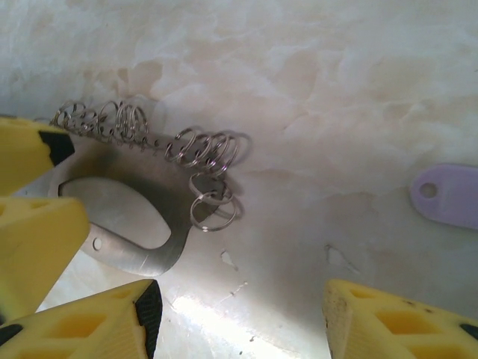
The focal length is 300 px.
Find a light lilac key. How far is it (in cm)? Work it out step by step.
Pixel: (444, 191)
Edge pixels: (444, 164), (444, 222)
Size in pixels = 222 - 164 = 58 px
True size ~ 2.2 cm
Distance from the camera = focal length * true size / size in pixels = 300 * 2.2 / 58 = 11.4 cm
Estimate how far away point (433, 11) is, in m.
0.124
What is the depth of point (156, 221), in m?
0.167
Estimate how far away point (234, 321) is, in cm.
13.9
